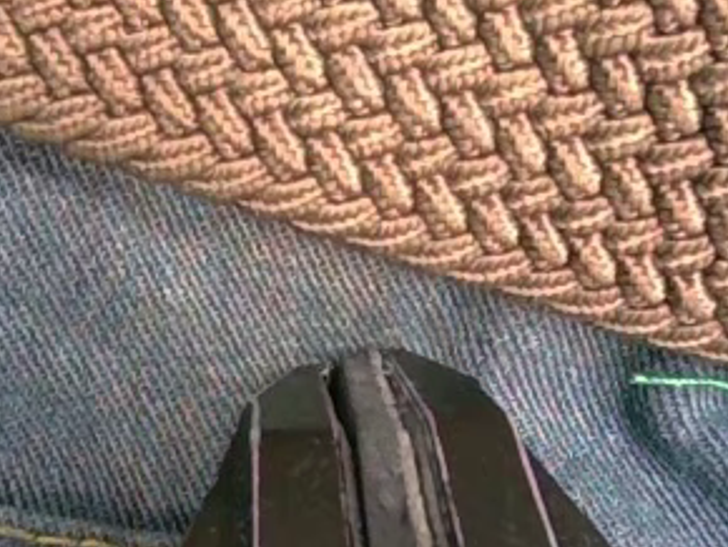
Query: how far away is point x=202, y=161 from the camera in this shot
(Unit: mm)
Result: 83 mm.
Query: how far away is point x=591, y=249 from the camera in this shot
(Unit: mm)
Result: 86 mm.
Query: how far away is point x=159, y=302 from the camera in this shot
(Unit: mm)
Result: 92 mm.
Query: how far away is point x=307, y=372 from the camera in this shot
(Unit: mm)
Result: 85 mm.
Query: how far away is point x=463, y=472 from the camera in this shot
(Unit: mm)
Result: 71 mm.
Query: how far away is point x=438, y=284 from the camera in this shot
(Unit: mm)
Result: 95 mm.
